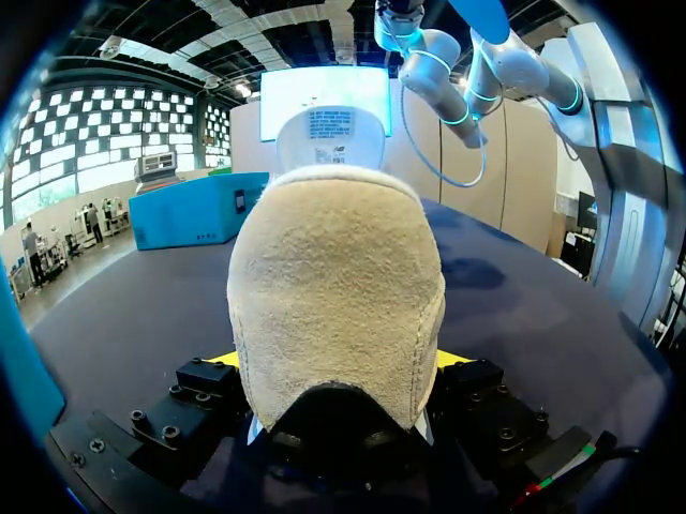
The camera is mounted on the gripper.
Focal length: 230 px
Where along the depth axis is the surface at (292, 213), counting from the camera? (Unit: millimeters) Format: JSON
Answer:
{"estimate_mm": 55}
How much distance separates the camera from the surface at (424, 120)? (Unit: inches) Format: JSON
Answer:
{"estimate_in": 70.1}
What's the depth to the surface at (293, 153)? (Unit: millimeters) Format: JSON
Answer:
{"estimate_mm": 132}
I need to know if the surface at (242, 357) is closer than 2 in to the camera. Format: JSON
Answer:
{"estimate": false}
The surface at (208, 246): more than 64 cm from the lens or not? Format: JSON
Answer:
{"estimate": false}
